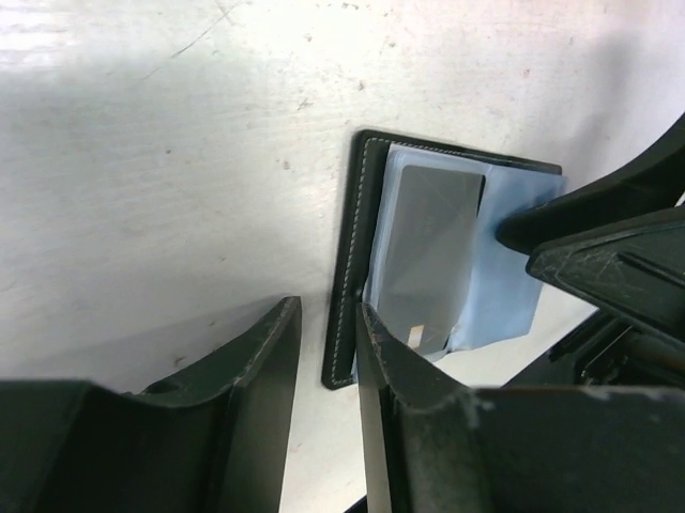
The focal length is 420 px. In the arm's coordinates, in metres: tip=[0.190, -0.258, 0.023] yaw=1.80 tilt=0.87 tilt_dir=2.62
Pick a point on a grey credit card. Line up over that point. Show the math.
Grey credit card: at (429, 257)
Spot straight below the gripper: (310, 301)
Error right in the image ≈ 0.052 m
Error up in the image ≈ 0.011 m
Image right, in the arm's axes = (cos(yaw), sin(yaw)) = (cos(1.80), sin(1.80)) = (-0.227, 0.974)
Image up, in the arm's axes = (-sin(yaw), cos(yaw)) = (-0.974, -0.227)
Move = error right × image right + error up × image up = 0.052 × (-0.227, 0.974) + 0.011 × (-0.974, -0.227) = (-0.023, 0.048) m
Goal = tip + move = (0.190, -0.258) + (-0.023, 0.048) = (0.167, -0.210) m
Distance to move = √((-0.023)² + 0.048²) = 0.053 m
Already lined up (within 0.02 m)? 0.053 ≥ 0.02, so no
